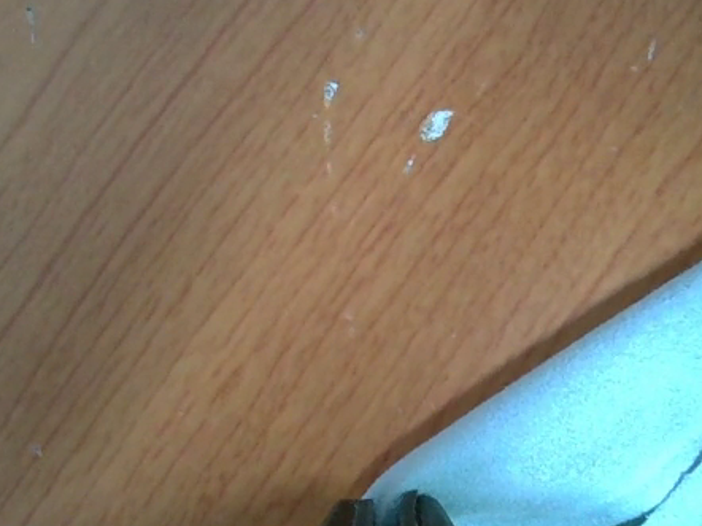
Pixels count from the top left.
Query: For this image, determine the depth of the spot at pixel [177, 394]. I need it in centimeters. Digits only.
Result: 10.0
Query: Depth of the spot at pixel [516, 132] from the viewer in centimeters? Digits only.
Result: 10.1
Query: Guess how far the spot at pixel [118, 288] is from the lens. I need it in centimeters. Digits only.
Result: 10.3
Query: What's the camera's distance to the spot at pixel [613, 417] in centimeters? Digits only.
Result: 9.1
